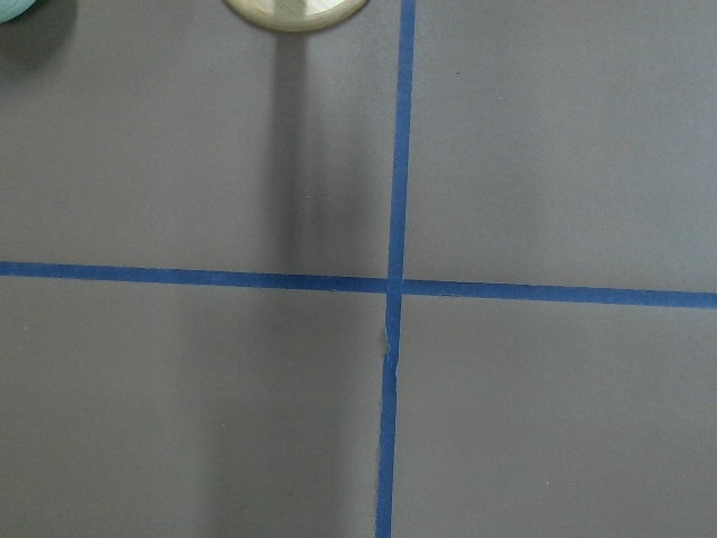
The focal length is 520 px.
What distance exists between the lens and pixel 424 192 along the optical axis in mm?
352

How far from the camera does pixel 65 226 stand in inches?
14.31

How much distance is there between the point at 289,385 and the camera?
34.7 cm

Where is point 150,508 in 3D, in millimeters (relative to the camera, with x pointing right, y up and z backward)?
(-139, -161, -345)

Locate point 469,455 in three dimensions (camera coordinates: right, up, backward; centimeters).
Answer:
(7.2, -12.3, -33.7)

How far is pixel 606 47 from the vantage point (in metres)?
0.353

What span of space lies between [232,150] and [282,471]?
0.220 m

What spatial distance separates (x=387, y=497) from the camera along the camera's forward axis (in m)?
0.338

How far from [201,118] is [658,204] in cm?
31.7

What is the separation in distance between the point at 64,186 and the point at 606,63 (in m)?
0.386

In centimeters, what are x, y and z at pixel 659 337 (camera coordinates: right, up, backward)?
(19.5, -4.6, -33.7)

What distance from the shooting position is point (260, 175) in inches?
14.15

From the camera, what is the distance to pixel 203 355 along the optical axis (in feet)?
1.153

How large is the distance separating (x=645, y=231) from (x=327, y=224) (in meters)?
0.212

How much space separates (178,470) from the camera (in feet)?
1.135

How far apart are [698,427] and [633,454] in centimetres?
4.5

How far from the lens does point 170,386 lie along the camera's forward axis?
35.1cm

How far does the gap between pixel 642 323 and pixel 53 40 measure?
0.456m
